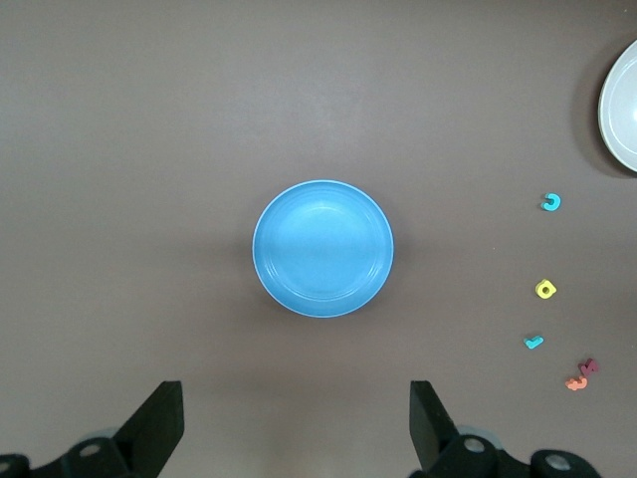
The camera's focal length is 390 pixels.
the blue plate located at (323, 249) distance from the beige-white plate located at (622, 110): 18.1 inches.
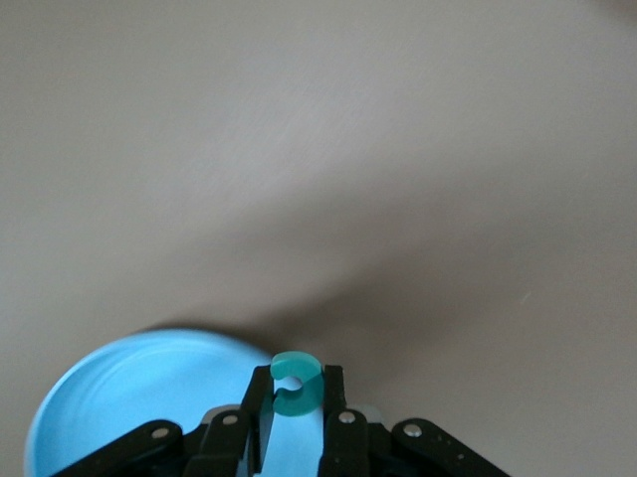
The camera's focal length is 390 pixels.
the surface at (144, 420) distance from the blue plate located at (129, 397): 0.8 inches.
